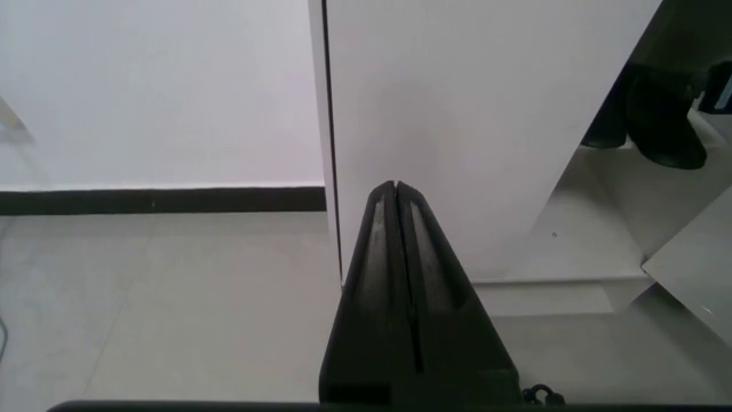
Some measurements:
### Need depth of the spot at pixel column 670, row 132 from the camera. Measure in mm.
~374 mm

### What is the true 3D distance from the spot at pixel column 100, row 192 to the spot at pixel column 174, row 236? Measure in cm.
~13.3 cm

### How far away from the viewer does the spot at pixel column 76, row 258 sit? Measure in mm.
~601 mm

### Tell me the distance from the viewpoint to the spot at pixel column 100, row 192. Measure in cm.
~60.0 cm

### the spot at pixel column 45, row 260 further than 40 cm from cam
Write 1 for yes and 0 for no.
1

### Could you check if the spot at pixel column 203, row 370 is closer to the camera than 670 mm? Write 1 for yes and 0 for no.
1

